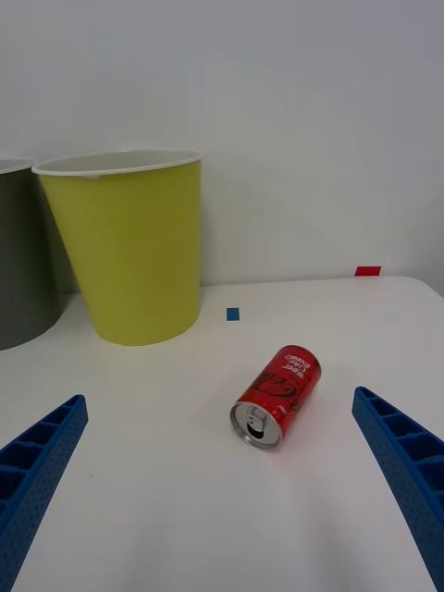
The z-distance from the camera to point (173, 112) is 0.518 m.
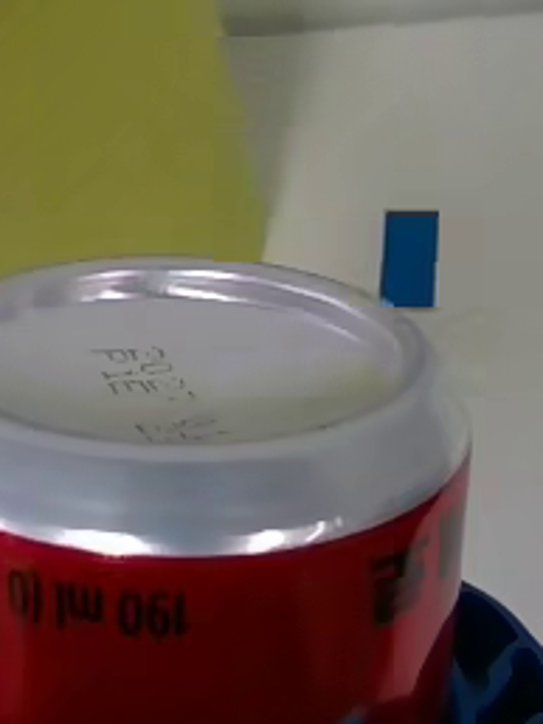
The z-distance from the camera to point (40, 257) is 0.256 m.
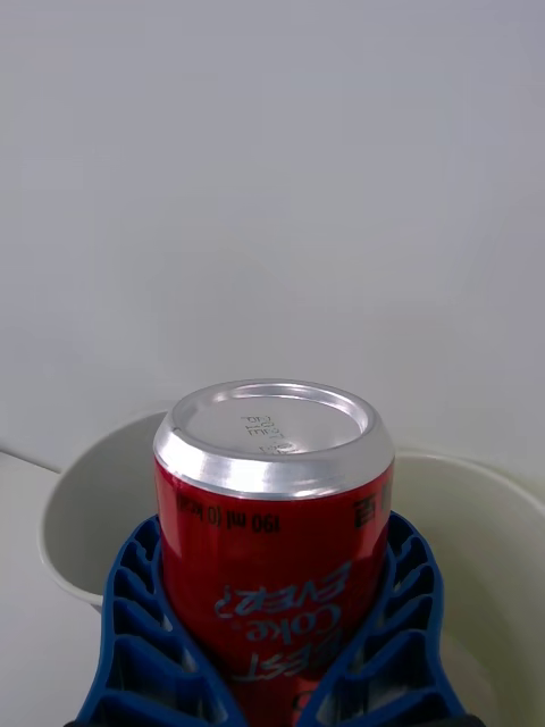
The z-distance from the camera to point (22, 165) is 0.402 m.
